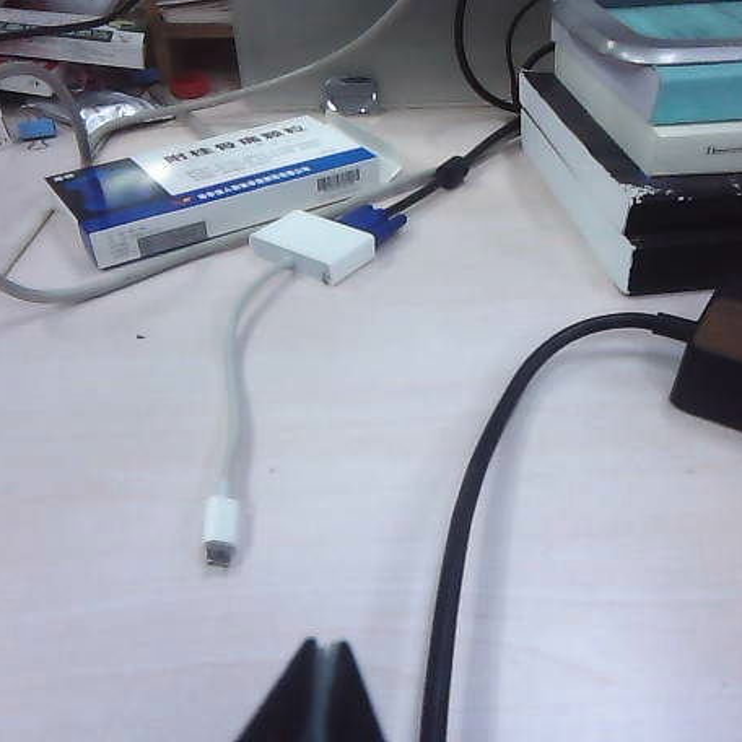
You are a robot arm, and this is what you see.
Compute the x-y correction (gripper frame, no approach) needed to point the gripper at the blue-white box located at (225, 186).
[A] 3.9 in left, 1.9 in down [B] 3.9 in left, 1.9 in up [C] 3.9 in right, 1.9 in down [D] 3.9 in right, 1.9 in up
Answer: [A] 3.9 in left, 1.9 in down
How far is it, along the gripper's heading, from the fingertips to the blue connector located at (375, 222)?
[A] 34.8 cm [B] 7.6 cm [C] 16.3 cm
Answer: [A] 34.8 cm
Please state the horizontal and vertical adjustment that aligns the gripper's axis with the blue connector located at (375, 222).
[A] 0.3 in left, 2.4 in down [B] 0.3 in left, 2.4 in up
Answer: [A] 0.3 in left, 2.4 in down
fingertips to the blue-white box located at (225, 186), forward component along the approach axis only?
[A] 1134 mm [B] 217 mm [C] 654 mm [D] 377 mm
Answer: [D] 377 mm
